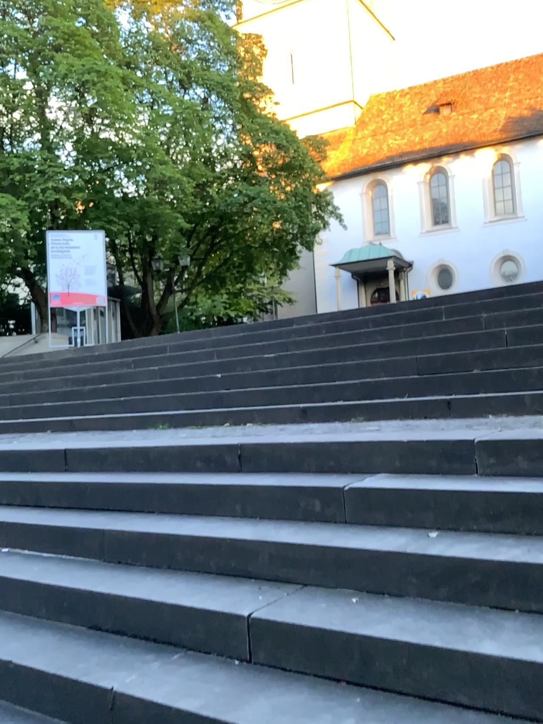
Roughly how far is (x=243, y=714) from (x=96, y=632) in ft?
3.08

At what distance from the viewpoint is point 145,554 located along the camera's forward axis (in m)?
2.93

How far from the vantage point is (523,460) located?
2724 mm

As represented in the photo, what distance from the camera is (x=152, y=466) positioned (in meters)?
3.85

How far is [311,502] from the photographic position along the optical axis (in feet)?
9.39

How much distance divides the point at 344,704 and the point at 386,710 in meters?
0.11

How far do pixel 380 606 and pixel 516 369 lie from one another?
283cm

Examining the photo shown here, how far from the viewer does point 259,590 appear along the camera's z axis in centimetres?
245

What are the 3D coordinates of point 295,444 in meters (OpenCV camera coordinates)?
(0.12, 0.40, 3.38)

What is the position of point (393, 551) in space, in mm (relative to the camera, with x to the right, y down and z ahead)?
(401, 626, 2308)

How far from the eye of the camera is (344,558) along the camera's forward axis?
7.87 feet

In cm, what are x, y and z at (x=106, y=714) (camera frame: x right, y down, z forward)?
(-49, 105, 211)

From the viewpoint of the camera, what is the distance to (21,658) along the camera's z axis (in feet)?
7.82

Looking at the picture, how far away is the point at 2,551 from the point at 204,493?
3.16 ft

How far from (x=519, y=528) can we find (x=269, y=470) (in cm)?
133

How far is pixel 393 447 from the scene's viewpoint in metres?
3.10

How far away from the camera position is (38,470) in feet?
13.9
